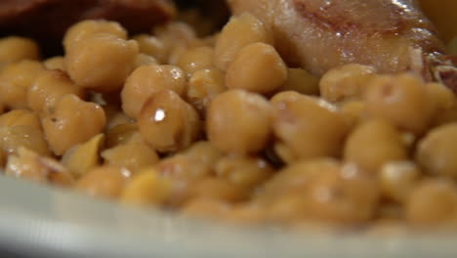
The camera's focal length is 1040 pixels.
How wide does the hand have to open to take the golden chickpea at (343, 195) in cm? About 1.2 centimetres
